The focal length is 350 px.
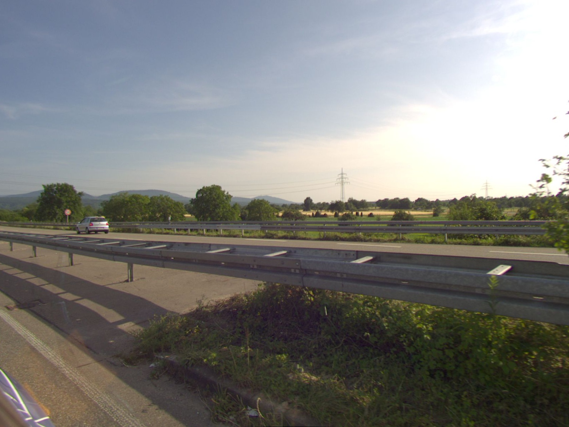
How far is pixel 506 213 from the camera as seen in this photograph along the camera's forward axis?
18633mm

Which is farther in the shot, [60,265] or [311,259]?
[60,265]

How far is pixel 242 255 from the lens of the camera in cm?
1158

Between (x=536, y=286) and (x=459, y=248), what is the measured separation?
11857mm

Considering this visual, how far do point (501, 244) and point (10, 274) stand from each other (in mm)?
16868

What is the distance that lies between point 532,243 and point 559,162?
13980mm

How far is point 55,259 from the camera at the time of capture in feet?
41.5

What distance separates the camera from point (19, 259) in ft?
43.7

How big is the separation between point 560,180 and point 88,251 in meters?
8.65

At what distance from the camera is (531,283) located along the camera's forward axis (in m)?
2.42

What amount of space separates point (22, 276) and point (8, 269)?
7.42ft

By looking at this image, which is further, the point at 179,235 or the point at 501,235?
the point at 179,235

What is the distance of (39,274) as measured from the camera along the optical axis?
9.76 metres

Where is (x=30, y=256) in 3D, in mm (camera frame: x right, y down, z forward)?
(-9811, 1631, 14039)

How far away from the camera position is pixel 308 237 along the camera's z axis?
856 inches

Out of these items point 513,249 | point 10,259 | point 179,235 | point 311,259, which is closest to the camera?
point 311,259

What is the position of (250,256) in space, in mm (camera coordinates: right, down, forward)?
(-1052, 1308, 11089)

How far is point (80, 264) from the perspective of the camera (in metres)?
10.8

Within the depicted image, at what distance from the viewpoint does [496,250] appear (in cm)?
1207

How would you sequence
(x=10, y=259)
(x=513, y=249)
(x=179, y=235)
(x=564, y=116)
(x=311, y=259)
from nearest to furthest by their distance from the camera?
(x=564, y=116)
(x=311, y=259)
(x=513, y=249)
(x=10, y=259)
(x=179, y=235)

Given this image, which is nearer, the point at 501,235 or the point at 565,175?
the point at 565,175

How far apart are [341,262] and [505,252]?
5.94 metres

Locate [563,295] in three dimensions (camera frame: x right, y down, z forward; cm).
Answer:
(185, 53, 230)
